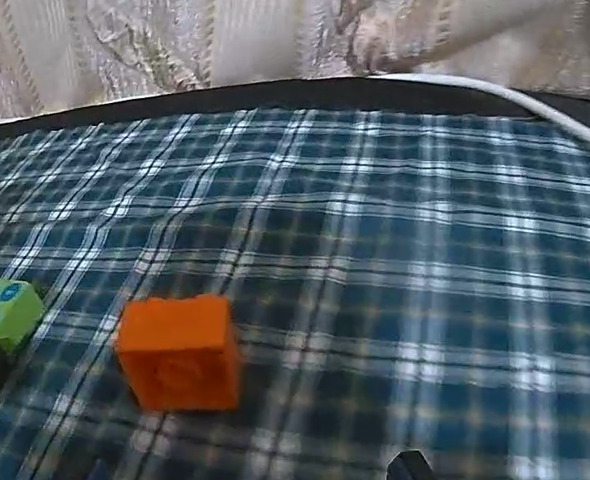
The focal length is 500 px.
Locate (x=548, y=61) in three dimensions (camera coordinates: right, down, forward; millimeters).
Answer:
(155, -115, 269)

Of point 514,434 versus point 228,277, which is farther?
point 228,277

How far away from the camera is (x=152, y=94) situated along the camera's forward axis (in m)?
0.369

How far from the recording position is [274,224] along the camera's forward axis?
216 millimetres

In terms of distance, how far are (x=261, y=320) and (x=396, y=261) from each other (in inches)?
2.26

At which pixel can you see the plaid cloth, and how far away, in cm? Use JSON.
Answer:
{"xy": [494, 366], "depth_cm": 14.9}

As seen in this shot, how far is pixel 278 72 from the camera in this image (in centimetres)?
33.3

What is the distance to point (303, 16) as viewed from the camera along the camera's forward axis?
0.294 meters

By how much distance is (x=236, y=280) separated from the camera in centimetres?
19.2

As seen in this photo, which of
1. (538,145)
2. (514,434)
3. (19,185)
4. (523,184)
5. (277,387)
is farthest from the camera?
(19,185)

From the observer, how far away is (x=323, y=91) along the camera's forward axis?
317 mm

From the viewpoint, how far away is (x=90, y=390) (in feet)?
0.519

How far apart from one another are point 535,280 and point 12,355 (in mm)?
208

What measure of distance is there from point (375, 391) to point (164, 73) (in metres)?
0.296

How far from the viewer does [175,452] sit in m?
0.137

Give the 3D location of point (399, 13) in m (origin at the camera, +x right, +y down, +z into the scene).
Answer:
(0.064, -0.138, 0.279)

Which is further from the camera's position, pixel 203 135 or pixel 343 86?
pixel 343 86

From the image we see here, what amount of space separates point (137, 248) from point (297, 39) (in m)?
0.177
